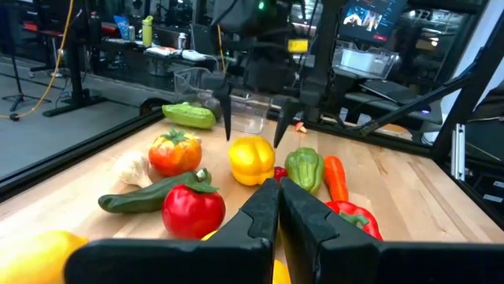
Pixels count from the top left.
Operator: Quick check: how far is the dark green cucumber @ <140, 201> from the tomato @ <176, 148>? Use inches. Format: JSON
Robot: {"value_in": 3.9}
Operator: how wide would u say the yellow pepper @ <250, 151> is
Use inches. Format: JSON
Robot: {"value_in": 2.8}
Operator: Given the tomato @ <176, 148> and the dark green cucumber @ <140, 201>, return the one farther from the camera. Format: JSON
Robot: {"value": "tomato"}
